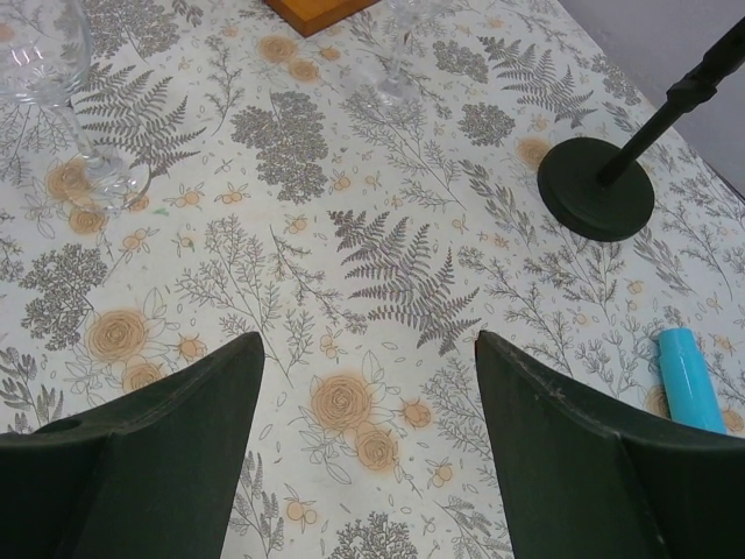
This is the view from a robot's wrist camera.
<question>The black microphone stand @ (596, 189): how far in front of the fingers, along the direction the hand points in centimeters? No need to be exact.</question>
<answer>27 cm</answer>
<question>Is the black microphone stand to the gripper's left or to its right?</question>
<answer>right</answer>
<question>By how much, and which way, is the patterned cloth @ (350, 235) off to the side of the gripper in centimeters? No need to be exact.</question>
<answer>left: 2 cm</answer>
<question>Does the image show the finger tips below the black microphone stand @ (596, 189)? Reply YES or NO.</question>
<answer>YES</answer>
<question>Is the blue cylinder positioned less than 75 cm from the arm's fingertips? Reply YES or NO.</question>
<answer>YES</answer>
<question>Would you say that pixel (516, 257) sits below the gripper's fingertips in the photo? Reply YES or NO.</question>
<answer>NO</answer>
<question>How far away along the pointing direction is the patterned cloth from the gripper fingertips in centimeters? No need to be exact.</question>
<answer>20 cm</answer>
